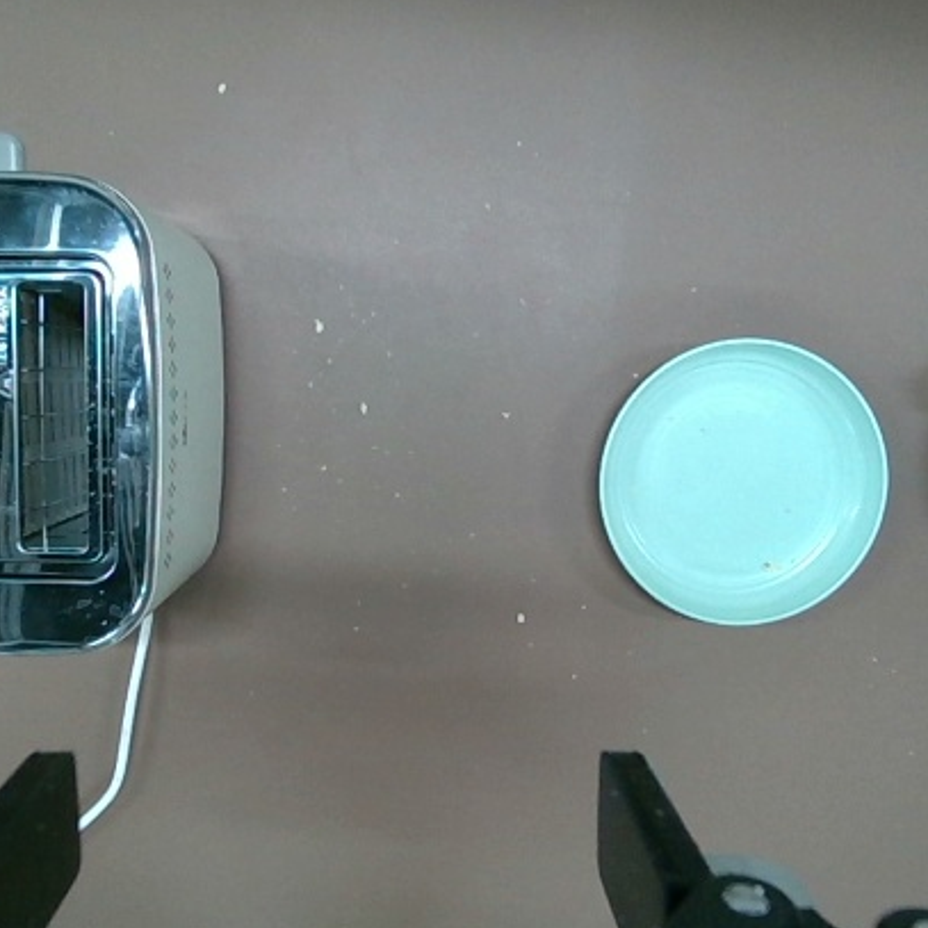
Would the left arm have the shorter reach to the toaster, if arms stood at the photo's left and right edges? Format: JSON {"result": "yes"}
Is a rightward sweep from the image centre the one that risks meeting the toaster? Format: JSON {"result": "no"}
